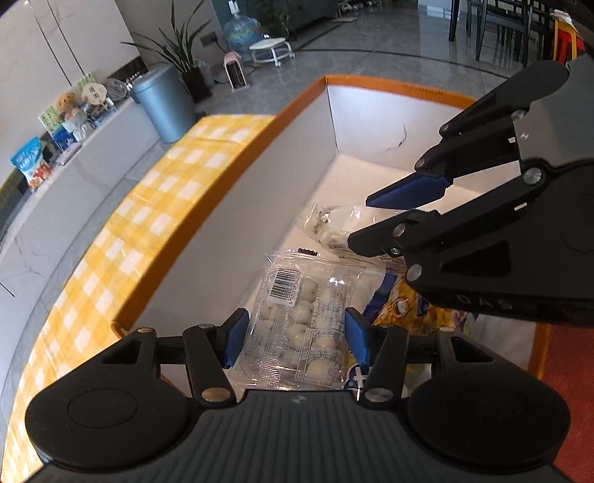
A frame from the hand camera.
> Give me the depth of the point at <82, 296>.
The point at <82, 296> sits about 10.8 in away.
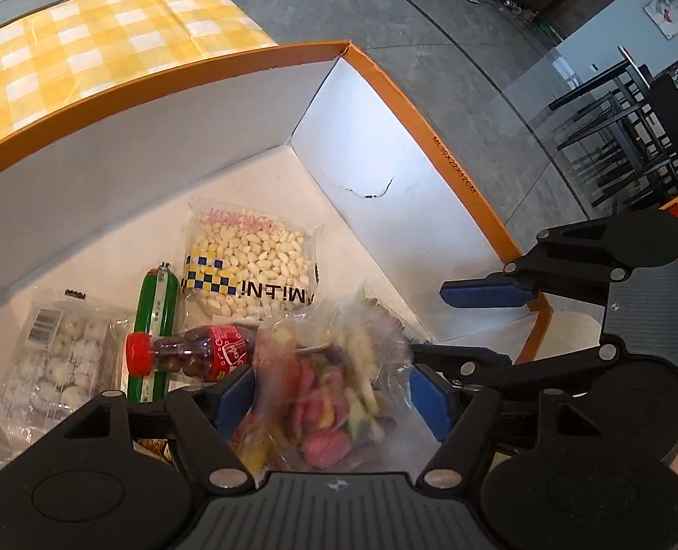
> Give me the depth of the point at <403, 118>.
The point at <403, 118> sits about 8.2 in away.
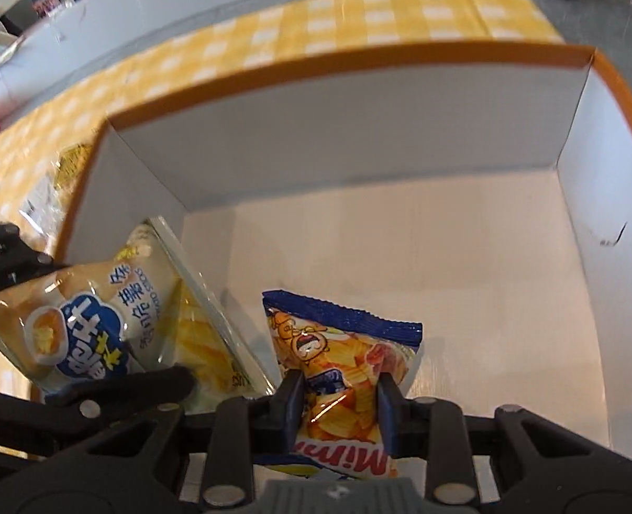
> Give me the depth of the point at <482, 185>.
The point at <482, 185> sits about 9.8 in away.
